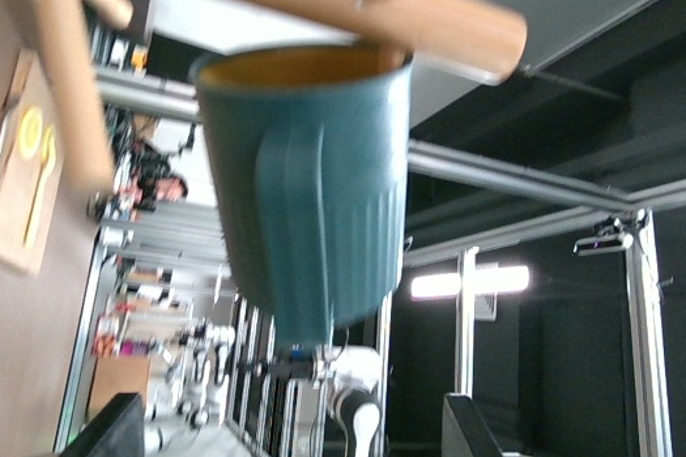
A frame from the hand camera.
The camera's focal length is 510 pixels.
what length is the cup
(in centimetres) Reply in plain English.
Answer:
I'd guess 11.8 cm.
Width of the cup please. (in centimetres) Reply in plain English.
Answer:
Looks like 7.0 cm.
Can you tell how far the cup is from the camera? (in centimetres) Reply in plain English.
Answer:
Roughly 15.8 cm.
